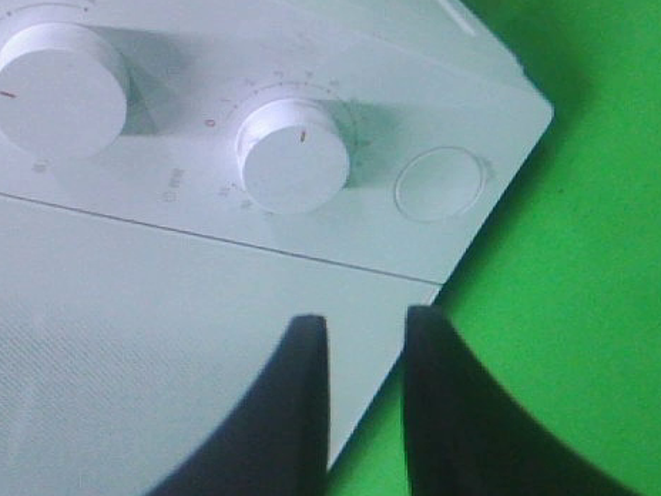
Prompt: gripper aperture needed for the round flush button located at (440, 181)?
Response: 34 millimetres

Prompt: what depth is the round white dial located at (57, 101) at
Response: 206 millimetres

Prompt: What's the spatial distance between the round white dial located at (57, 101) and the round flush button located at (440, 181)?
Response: 135 millimetres

